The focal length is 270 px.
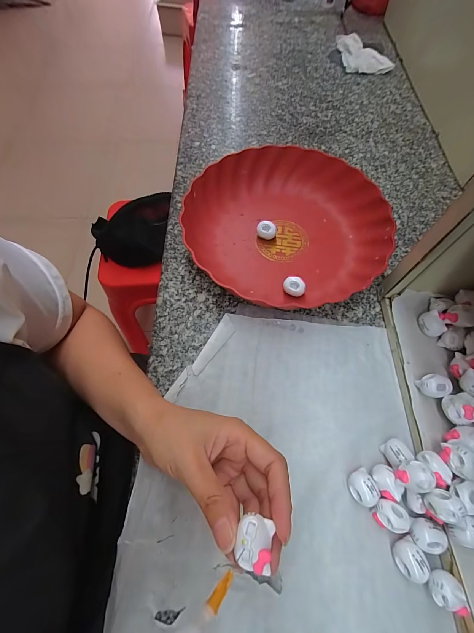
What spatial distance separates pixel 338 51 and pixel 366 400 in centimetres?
73.9

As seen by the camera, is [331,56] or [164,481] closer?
[164,481]

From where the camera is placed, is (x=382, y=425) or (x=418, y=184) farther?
(x=418, y=184)

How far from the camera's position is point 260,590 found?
20.6 cm

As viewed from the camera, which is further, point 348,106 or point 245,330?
point 348,106

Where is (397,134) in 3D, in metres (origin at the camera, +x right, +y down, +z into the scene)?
(0.279, -0.316, 0.473)

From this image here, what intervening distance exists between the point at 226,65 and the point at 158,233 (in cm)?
37.8

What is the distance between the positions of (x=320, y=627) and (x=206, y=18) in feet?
3.625

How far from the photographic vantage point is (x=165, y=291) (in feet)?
1.075

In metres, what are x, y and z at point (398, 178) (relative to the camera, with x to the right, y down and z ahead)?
(0.251, -0.214, 0.422)

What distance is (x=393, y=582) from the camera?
21.2cm

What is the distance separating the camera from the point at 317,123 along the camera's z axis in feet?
1.593

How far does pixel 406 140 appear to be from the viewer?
463mm

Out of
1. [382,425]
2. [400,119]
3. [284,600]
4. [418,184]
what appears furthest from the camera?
[400,119]

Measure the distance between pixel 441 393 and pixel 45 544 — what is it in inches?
13.13

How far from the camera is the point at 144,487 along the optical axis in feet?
0.778

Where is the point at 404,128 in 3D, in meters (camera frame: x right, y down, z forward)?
(0.297, -0.332, 0.481)

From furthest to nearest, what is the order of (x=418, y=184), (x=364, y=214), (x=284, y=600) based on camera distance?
(x=418, y=184)
(x=364, y=214)
(x=284, y=600)

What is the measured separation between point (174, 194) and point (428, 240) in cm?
32.7

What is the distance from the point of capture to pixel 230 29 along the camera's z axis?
660 mm

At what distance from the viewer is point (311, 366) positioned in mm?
287

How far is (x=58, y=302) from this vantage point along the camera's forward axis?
0.271m

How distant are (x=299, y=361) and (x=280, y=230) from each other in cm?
18.2
